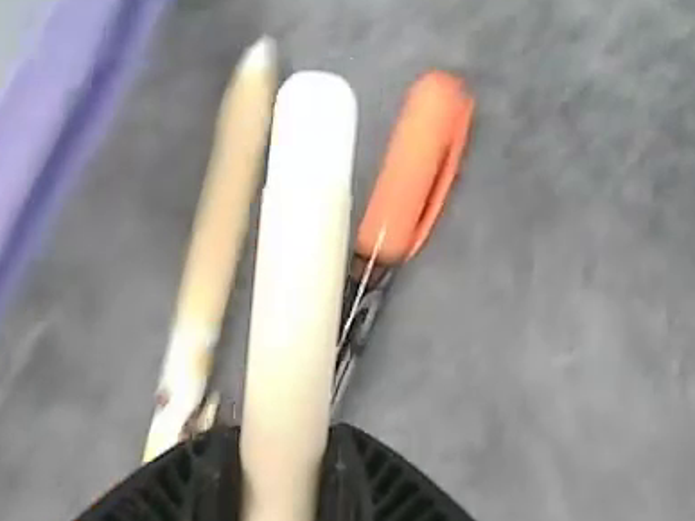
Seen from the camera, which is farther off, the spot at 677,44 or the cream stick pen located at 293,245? the spot at 677,44
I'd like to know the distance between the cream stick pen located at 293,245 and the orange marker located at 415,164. 6.3 cm
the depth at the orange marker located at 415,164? 17.9 cm
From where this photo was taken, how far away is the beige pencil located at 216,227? 18.5 cm
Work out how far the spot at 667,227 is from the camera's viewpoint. 19.5 cm
